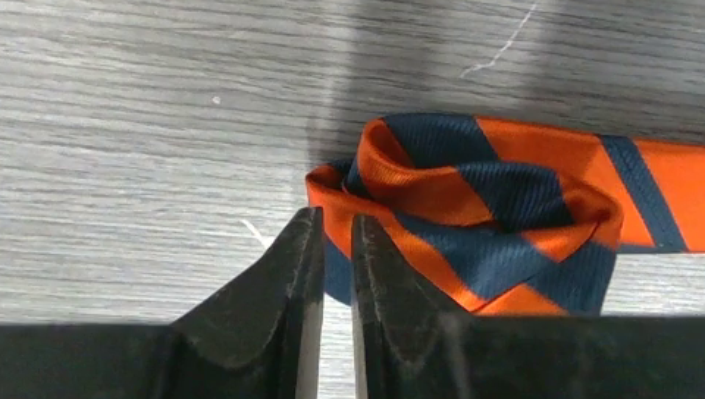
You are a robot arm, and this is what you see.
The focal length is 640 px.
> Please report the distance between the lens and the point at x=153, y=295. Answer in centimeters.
19.8 centimeters.
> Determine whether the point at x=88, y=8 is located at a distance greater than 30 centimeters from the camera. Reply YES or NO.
NO.
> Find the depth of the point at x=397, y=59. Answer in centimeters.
15.0 centimeters.
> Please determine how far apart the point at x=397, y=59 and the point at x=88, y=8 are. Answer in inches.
2.8 inches.
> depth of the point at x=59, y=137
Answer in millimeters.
159 millimeters.
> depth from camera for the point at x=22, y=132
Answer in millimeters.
158 millimeters.
